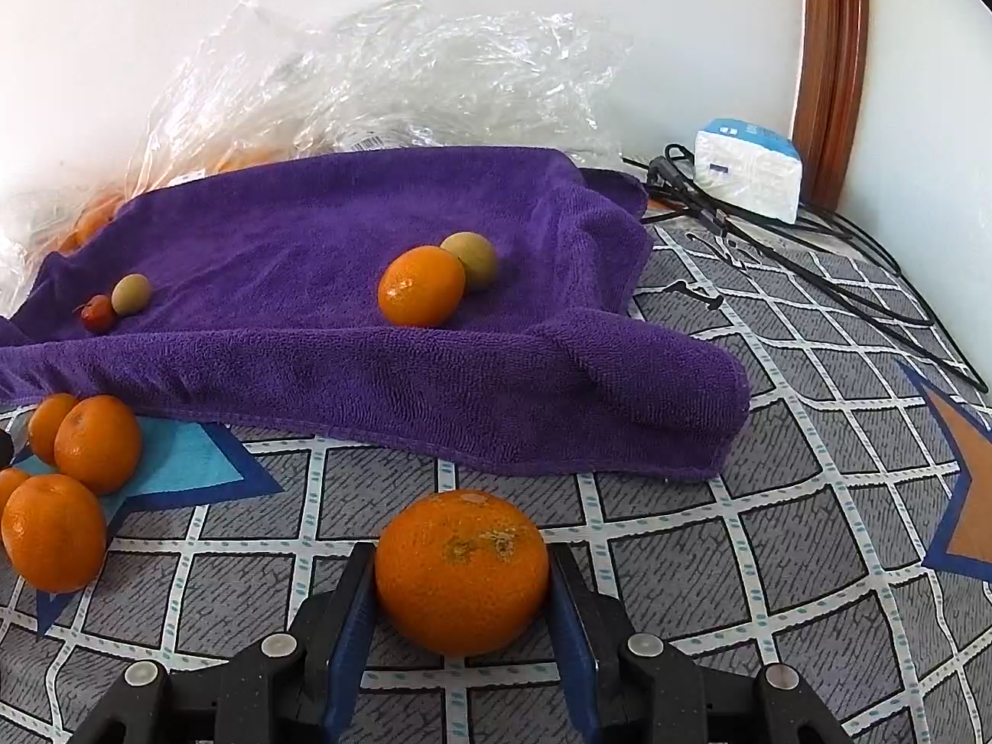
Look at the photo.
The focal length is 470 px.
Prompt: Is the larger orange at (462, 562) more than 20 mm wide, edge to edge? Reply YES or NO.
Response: YES

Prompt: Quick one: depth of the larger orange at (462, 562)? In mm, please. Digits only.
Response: 98

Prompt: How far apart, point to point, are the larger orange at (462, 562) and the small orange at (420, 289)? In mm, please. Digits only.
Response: 109

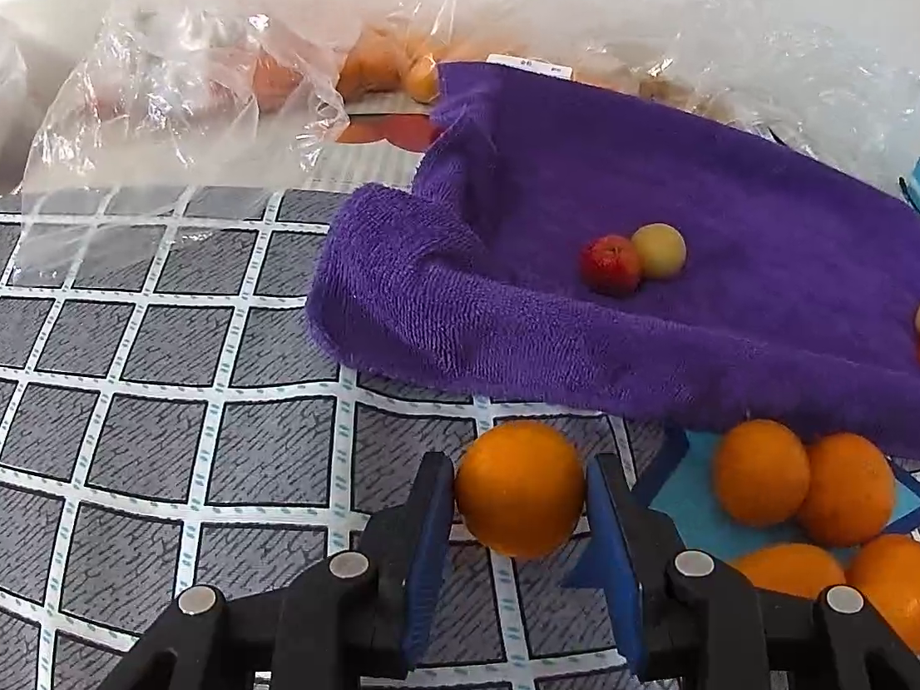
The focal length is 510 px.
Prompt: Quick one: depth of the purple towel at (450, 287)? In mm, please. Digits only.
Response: 134

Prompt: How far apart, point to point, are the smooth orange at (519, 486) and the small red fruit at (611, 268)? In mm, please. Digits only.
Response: 105

